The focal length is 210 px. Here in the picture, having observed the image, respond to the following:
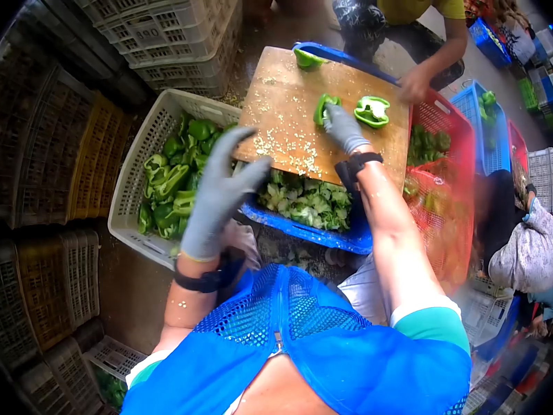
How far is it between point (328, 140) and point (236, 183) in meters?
0.351

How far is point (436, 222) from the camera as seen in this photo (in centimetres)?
46.3

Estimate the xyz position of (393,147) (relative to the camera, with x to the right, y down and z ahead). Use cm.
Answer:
(32.5, -16.5, 50.9)

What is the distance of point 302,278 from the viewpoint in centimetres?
42.2

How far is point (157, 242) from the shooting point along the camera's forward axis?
59.4cm

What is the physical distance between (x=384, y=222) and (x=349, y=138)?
0.182 metres

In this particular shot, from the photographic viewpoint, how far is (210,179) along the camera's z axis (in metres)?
0.238

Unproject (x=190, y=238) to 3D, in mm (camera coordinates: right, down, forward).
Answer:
(-106, 39, 245)

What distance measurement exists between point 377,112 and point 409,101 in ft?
0.650

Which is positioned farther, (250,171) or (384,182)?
(384,182)

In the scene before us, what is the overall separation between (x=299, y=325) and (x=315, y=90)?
21.02 inches

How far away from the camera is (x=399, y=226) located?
0.930ft

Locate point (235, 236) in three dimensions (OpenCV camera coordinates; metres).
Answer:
(-0.071, 0.051, 0.361)

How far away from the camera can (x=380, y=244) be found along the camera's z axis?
297 millimetres

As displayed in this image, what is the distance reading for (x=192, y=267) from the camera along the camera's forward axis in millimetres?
251

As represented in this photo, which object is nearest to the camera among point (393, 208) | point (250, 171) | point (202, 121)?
point (250, 171)

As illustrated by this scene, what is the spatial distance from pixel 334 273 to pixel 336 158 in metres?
0.501

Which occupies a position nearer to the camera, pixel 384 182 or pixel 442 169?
pixel 384 182

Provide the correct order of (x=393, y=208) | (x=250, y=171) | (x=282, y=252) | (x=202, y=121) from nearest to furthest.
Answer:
(x=250, y=171), (x=393, y=208), (x=202, y=121), (x=282, y=252)

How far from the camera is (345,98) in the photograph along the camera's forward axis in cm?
50.1

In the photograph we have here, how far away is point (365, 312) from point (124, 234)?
0.679 meters

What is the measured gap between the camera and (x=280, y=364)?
0.191 metres
